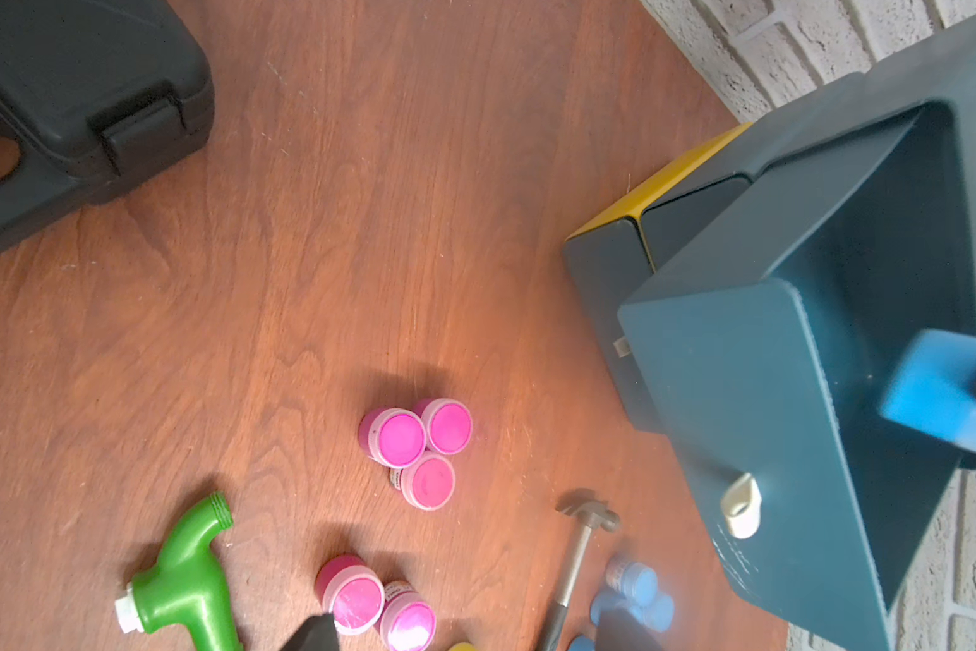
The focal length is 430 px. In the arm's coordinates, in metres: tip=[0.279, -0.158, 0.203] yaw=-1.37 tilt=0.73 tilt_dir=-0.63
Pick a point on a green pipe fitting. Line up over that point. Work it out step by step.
Green pipe fitting: pixel (174, 593)
Where the gripper would land: (297, 474)
Error right in the image ≈ -0.059 m
Error up in the image ≈ -0.045 m
Image right, in the arm's axes = (cos(yaw), sin(yaw)) = (cos(-1.37), sin(-1.37)) = (0.199, -0.980)
Image up, in the arm's axes = (-sin(yaw), cos(yaw)) = (0.980, 0.199)
Move = error right × image right + error up × image up = -0.059 × (0.199, -0.980) + (-0.045) × (0.980, 0.199) = (-0.056, 0.049) m
Goal = tip + move = (0.279, -0.158) + (-0.056, 0.049) = (0.223, -0.109) m
Distance to move = √((-0.056)² + 0.049²) = 0.074 m
Lined up to begin with (within 0.02 m)? 0.074 ≥ 0.02, so no
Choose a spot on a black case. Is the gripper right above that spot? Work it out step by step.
Black case: pixel (78, 74)
Where the gripper would land: (297, 474)
Error right in the image ≈ -0.085 m
Error up in the image ≈ 0.154 m
Image right, in the arm's axes = (cos(yaw), sin(yaw)) = (cos(-1.37), sin(-1.37)) = (0.199, -0.980)
Image up, in the arm's axes = (-sin(yaw), cos(yaw)) = (0.980, 0.199)
Move = error right × image right + error up × image up = -0.085 × (0.199, -0.980) + 0.154 × (0.980, 0.199) = (0.134, 0.114) m
Goal = tip + move = (0.279, -0.158) + (0.134, 0.114) = (0.413, -0.044) m
Distance to move = √(0.134² + 0.114²) = 0.176 m
Lined up (within 0.02 m)? 0.176 ≥ 0.02, so no
